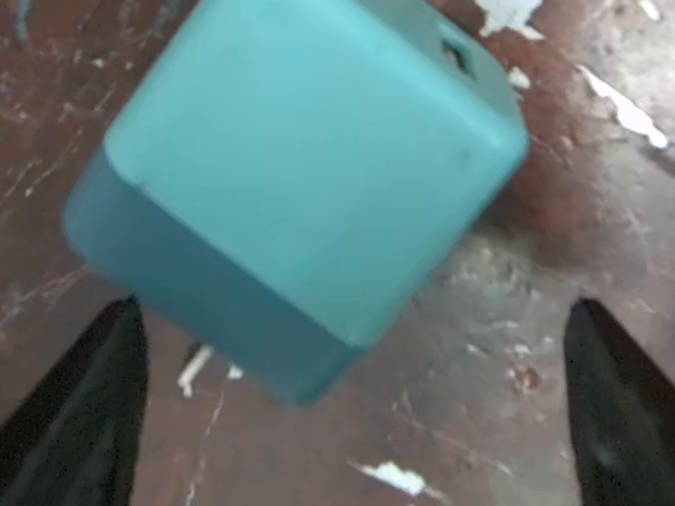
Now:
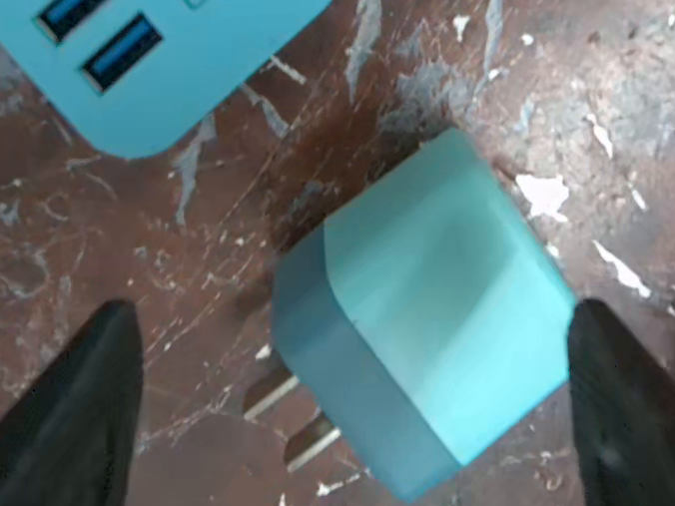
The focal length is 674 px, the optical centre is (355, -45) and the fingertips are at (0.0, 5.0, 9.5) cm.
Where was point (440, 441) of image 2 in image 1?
[314, 322]
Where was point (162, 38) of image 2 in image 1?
out of view
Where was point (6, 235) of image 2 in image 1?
out of view
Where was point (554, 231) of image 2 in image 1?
[524, 52]
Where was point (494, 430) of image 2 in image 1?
[391, 300]
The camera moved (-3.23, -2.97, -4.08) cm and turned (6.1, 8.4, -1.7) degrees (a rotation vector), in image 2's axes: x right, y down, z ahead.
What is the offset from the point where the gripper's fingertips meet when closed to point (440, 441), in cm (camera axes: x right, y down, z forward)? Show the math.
Same point in image 1: (314, 322)
Lens distortion: small
With the camera's turn undone = (314, 322) rotated by (-6.1, -8.4, 1.7) degrees = (194, 428)
Shift in x = 194 - 440 = -246 px
Pixels from centre = 194 - 355 = -161 px
Depth = (focal length * move right - pixels from centre * move ahead) / shift = (674 * (-3.23) - (-161) * (-4.08)) / (-246) = (-2177.02 - 656.88) / (-246) = -2833.9 / (-246) = 11.5 cm
Right of the camera: about 1.5 cm
Down from the camera: about 7.8 cm
From the fingertips = (right, down, depth) - fingertips = (1.5, 7.8, 11.5) - (0.0, 5.0, 9.5) = (1.5, 2.8, 2.0) cm
Between the fingers? no
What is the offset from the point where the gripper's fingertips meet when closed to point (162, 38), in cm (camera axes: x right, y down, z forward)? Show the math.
Same point in image 1: out of view, so can't triangulate
Estimated depth: about 10.1 cm
Right of the camera = (x - centre x) * depth / focal length = (162 - 355) * 10.1 / 674 = -2.9 cm
Down from the camera = (y - centre y) * depth / focal length = (38 - (-45)) * 10.1 / 674 = 1.2 cm
From the fingertips = (right, down, depth) - fingertips = (-2.9, 1.2, 10.1) - (0.0, 5.0, 9.5) = (-2.9, -3.8, 0.6) cm
Between the fingers? no
